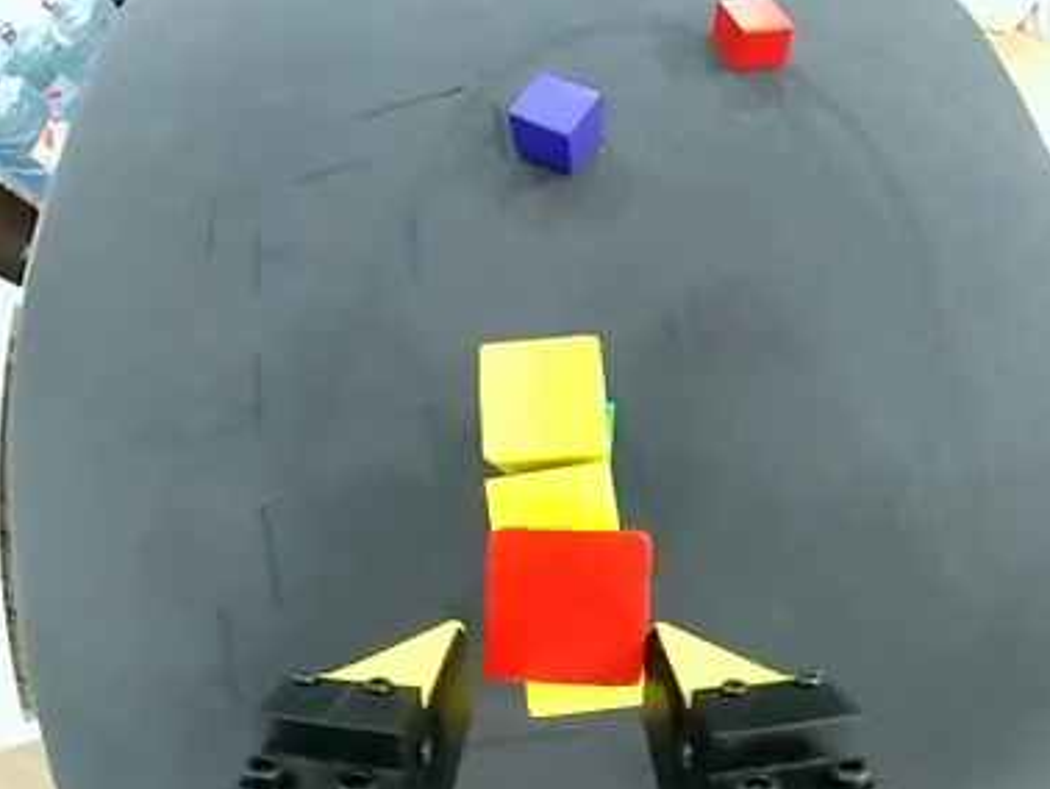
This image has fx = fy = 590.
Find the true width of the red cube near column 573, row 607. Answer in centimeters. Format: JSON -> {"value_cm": 3.1}
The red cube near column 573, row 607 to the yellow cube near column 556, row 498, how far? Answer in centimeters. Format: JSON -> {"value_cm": 3.6}
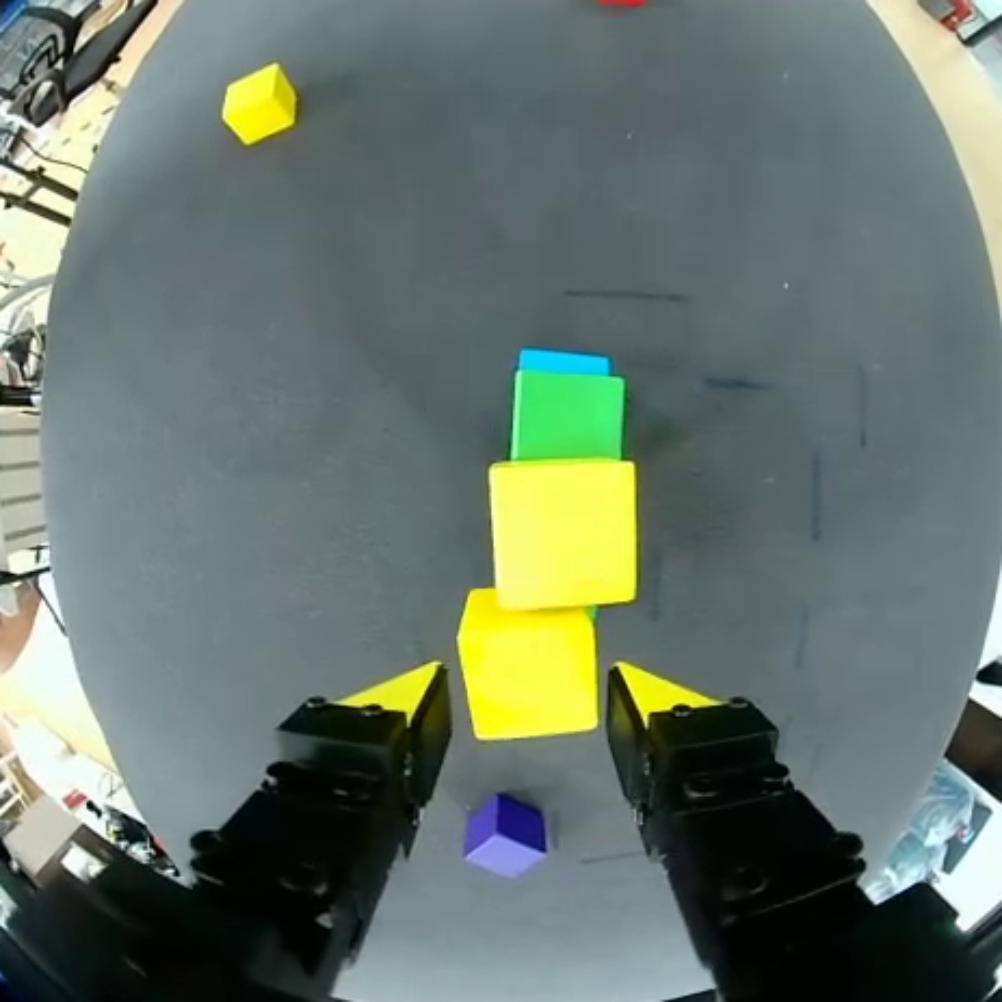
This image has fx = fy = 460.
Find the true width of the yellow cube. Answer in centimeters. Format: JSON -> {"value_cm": 3.0}
